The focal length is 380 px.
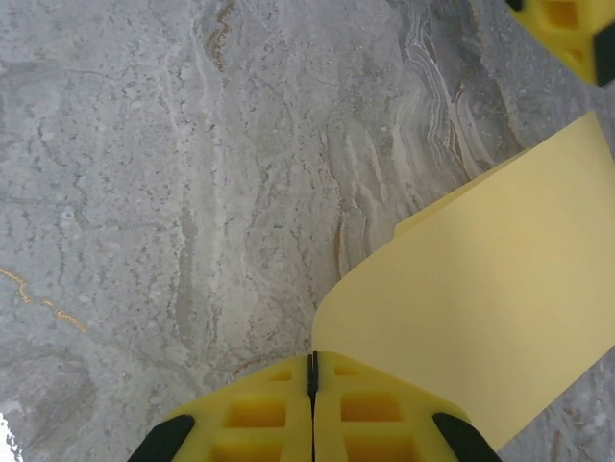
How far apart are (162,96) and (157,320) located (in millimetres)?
80

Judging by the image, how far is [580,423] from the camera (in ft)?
0.556

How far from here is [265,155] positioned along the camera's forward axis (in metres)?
0.146

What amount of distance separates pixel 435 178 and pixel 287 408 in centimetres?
13.4

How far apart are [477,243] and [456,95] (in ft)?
0.284

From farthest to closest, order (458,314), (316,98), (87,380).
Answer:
(316,98) > (458,314) > (87,380)

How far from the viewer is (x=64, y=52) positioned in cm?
12.9

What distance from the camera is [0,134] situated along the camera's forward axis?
118 mm

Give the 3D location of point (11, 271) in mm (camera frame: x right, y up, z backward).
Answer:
(-89, -12, -111)

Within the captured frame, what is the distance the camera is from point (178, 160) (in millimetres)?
135

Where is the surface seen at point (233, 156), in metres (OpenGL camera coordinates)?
(-0.029, 0.028, -0.142)

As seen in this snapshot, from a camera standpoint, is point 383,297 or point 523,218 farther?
point 523,218

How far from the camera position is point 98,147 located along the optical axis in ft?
0.415

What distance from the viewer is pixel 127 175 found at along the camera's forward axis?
12.8 cm

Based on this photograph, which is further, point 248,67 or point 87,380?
point 248,67

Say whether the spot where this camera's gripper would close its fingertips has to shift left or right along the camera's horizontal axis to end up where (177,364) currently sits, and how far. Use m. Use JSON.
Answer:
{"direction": "left", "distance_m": 0.044}

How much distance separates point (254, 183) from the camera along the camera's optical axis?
0.142 meters

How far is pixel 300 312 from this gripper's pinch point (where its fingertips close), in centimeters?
4.5

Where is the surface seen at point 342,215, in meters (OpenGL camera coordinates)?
(0.014, 0.007, -0.152)

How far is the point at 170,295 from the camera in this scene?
12.4 centimetres

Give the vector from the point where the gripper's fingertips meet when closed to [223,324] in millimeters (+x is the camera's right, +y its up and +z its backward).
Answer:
(-30, 4, -35)

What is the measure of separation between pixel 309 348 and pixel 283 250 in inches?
1.45

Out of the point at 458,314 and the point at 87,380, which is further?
the point at 458,314

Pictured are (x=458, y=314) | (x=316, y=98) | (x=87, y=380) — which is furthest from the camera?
(x=316, y=98)

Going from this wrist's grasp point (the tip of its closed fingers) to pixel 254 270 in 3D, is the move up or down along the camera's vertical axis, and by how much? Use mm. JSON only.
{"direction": "up", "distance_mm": 21}

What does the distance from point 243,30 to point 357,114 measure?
0.059m
